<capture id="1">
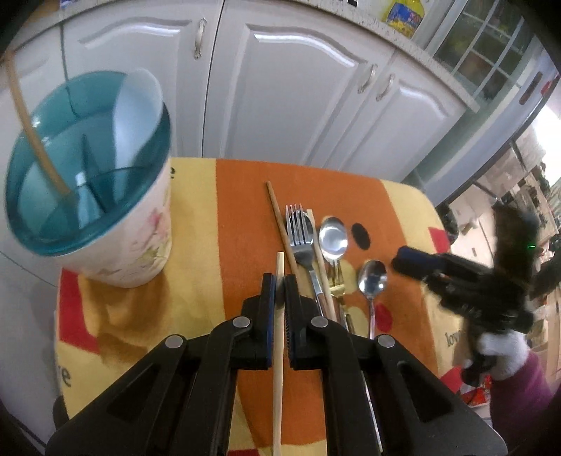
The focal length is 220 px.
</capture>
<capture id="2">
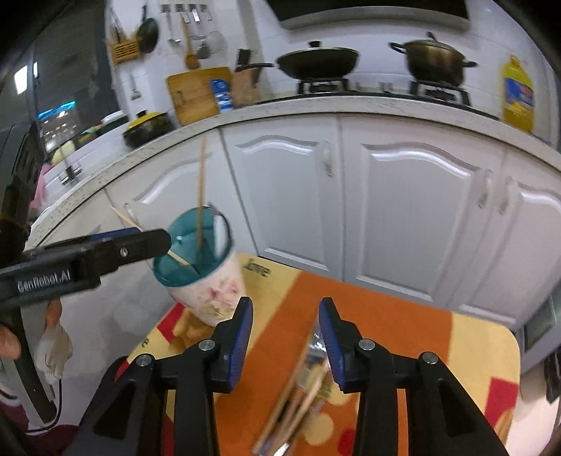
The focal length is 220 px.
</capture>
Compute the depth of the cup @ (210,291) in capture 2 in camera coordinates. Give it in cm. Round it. Approximately 25 centimetres.
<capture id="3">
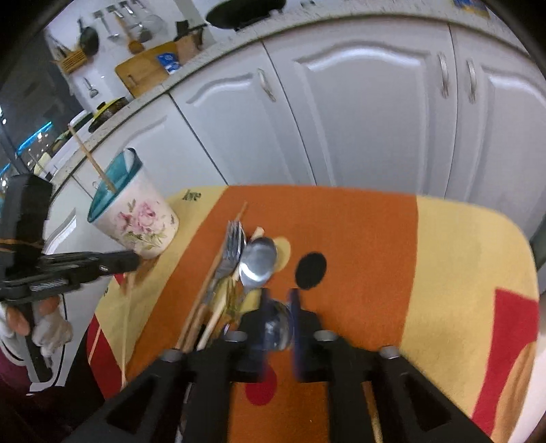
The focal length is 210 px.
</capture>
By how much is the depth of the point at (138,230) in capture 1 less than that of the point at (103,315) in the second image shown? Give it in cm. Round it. 39 centimetres.
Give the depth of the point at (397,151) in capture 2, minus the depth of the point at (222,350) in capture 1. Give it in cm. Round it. 38 centimetres.
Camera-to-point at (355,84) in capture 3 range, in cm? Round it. Approximately 36 centimetres.
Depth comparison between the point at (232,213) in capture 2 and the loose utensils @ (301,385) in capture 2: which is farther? The point at (232,213) in capture 2.
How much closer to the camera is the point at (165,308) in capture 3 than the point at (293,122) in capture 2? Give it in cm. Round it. 33 centimetres.
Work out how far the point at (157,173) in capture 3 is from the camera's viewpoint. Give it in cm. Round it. Approximately 66 centimetres.
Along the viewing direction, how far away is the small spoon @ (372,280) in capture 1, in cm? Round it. Approximately 23 centimetres.
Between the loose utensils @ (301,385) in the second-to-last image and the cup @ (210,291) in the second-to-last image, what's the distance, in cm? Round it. Approximately 16 centimetres.
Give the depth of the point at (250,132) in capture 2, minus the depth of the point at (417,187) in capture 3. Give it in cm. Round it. 13 centimetres.
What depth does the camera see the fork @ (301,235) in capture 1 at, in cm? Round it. Approximately 23 centimetres.
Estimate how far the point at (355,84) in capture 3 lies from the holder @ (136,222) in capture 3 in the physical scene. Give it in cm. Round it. Approximately 52 centimetres.
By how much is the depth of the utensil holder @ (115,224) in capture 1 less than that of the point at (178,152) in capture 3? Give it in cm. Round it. 64 centimetres.
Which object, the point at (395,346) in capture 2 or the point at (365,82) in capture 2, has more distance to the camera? The point at (365,82) in capture 2.
